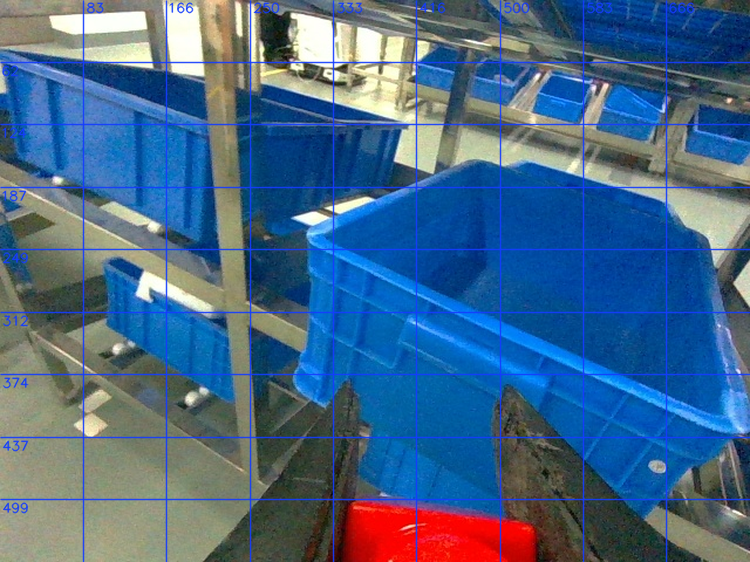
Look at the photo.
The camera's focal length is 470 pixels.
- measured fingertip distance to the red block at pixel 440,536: 35 millimetres.
